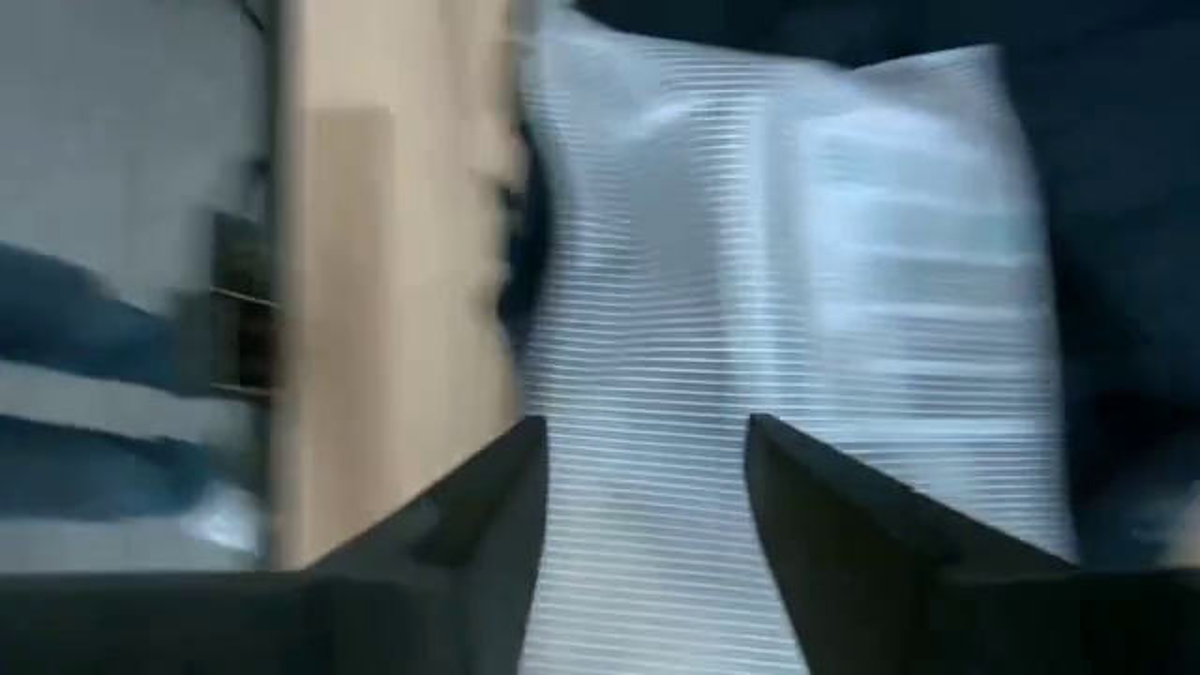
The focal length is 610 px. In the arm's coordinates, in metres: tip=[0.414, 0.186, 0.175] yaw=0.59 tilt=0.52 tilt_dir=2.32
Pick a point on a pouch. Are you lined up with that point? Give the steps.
Pouch: pixel (788, 282)
Where the gripper would land: (656, 438)
Error right in the image: about 0.046 m
Error up in the image: about 0.055 m
Image right, in the arm's axes = (cos(yaw), sin(yaw)) = (cos(0.59), sin(0.59)) = (0.831, 0.556)
Image up, in the arm's axes = (-sin(yaw), cos(yaw)) = (-0.556, 0.831)
Move = error right * image right + error up * image up = 0.046 * (0.831, 0.556) + 0.055 * (-0.556, 0.831) = (0.008, 0.071) m
Goal = tip + move = (0.414, 0.186) + (0.008, 0.071) = (0.422, 0.257) m
Length of the move = sqrt(0.008^2 + 0.071^2) = 0.071 m
Lined up (within 0.02 m)? 0.071 >= 0.02, so no
